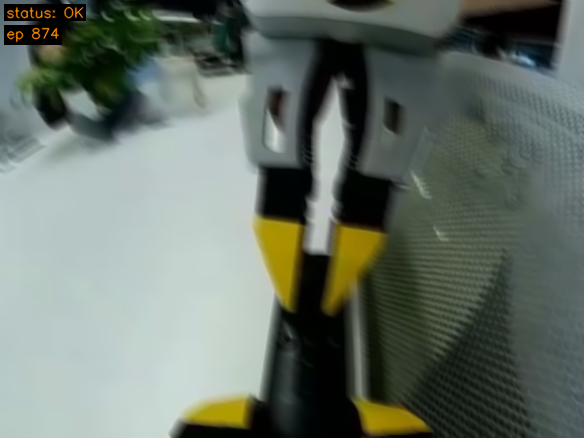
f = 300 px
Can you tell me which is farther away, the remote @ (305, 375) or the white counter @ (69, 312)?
The white counter.

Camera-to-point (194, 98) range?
59.5 centimetres.

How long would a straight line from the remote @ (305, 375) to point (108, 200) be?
28.7 centimetres.

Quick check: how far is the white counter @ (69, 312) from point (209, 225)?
13.2 centimetres.

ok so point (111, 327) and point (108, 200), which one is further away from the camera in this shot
Point (108, 200).

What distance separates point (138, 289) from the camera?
17.8 centimetres.

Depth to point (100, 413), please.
10.4 centimetres.

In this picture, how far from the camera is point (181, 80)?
55.4 centimetres.

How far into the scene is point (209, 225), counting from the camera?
23.7 centimetres.

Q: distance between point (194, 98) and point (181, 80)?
5.4 centimetres.

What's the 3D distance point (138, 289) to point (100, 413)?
8.9 centimetres.

